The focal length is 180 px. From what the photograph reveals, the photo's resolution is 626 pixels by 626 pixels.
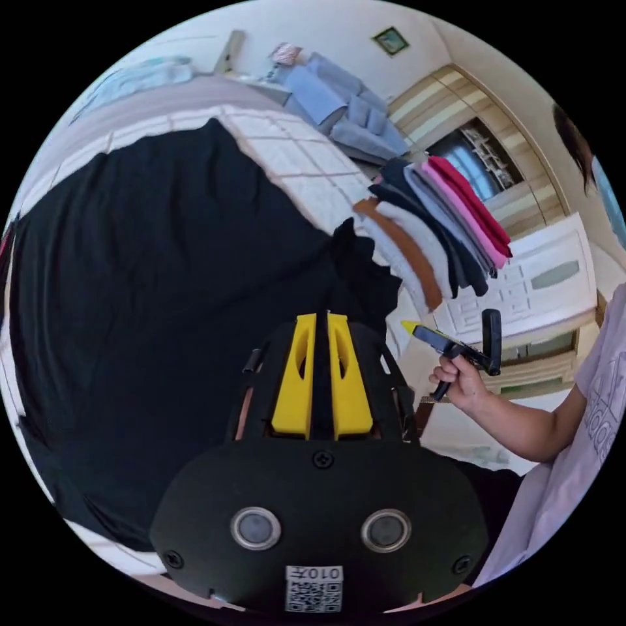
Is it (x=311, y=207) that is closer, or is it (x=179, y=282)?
(x=179, y=282)

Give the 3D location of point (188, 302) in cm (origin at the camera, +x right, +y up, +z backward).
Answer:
(-18.8, 2.4, -23.5)

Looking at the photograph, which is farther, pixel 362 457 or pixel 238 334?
pixel 238 334

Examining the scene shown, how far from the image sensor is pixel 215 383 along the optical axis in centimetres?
23.2

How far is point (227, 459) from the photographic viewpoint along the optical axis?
45 millimetres

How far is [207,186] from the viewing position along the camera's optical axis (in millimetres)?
277

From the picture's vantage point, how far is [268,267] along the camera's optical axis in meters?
0.318

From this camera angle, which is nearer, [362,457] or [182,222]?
[362,457]

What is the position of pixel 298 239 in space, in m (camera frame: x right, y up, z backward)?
(-0.035, 0.167, -0.368)

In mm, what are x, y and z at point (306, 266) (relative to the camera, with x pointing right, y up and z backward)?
(-17, 105, -360)

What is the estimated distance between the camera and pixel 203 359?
231mm

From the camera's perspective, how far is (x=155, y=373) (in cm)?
18.7

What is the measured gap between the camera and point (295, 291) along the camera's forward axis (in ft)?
1.099

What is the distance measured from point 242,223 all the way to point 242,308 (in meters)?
0.171

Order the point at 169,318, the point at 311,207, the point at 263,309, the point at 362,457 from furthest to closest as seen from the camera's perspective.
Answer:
the point at 311,207, the point at 263,309, the point at 169,318, the point at 362,457

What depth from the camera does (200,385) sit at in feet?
0.721

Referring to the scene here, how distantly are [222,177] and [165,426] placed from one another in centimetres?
48.0

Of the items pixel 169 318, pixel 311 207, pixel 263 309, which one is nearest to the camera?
pixel 169 318

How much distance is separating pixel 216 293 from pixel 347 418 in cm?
26.9

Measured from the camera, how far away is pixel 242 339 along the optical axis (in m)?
0.269

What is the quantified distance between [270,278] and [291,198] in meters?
0.259

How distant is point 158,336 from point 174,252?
0.442ft

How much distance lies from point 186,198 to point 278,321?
0.301 meters
